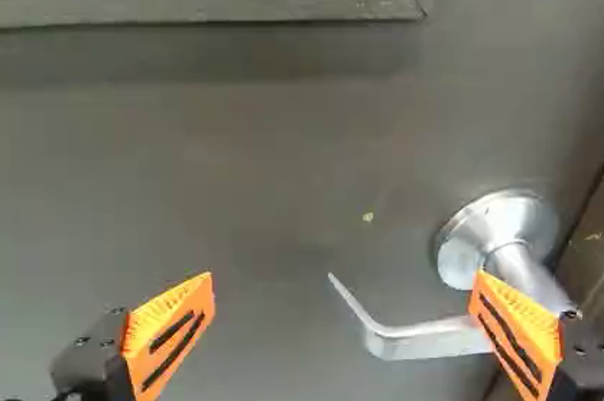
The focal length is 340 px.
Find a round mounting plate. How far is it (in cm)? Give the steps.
Pixel: (503, 217)
Edges: (435, 258), (553, 211)
Span in the image = sqrt((553 - 435)^2 + (258 - 211)^2) = 127 px
Physical span: about 8.2 cm
Distance = focal length * physical span / span in the image = 340 * 8.2 / 127 = 22.0 cm
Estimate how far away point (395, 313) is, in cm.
26.9
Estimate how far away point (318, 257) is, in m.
0.23
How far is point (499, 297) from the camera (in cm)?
15.3
